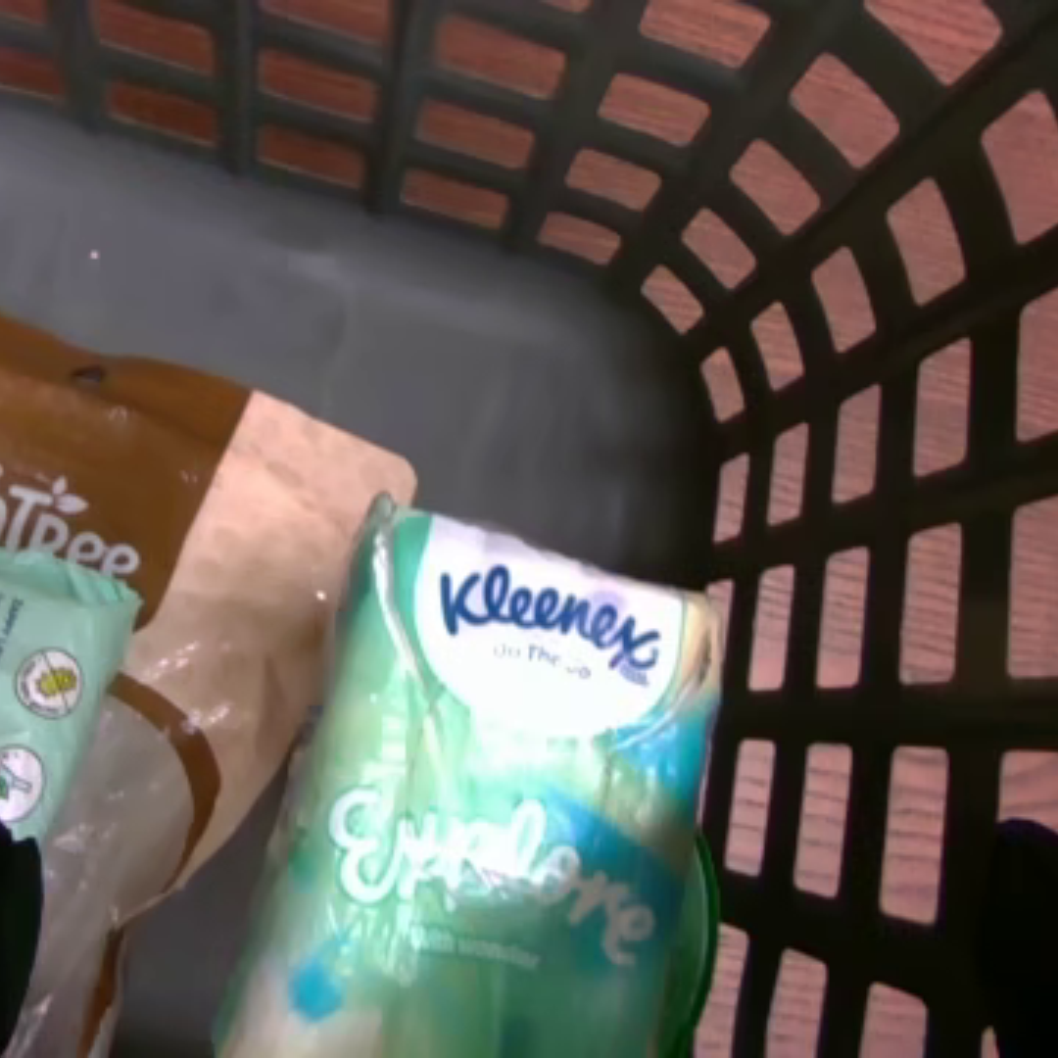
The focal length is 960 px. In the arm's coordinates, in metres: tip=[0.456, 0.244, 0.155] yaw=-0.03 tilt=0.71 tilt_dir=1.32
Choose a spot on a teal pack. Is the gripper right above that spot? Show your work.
Teal pack: at (465, 927)
Where the gripper would land: (439, 849)
Offset right in the image: about 0.003 m
Offset up in the image: about -0.009 m
Image right, in the arm's axes = (cos(yaw), sin(yaw)) = (cos(-0.03), sin(-0.03)) = (1.000, -0.030)
Image up, in the arm's axes = (-sin(yaw), cos(yaw)) = (0.030, 1.000)
Move = offset right * image right + offset up * image up = 0.003 * (1.000, -0.030) + (-0.009) * (0.030, 1.000) = (0.003, -0.009) m
Goal = tip + move = (0.456, 0.244) + (0.003, -0.009) = (0.459, 0.235) m
Distance to move = sqrt(0.003^2 + (-0.009)^2) = 0.009 m
Lined up (within 0.02 m)? 0.009 < 0.02, so yes
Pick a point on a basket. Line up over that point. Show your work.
Basket: at (774, 280)
Where the gripper would land: (439, 849)
Offset right in the image: about 0.079 m
Offset up in the image: about 0.111 m
Image right, in the arm's axes = (cos(yaw), sin(yaw)) = (cos(-0.03), sin(-0.03)) = (1.000, -0.030)
Image up, in the arm's axes = (-sin(yaw), cos(yaw)) = (0.030, 1.000)
Move = offset right * image right + offset up * image up = 0.079 * (1.000, -0.030) + 0.111 * (0.030, 1.000) = (0.082, 0.109) m
Goal = tip + move = (0.456, 0.244) + (0.082, 0.109) = (0.538, 0.353) m
Distance to move = sqrt(0.082^2 + 0.109^2) = 0.136 m
Lined up before moving (within 0.02 m)? 0.136 >= 0.02, so no
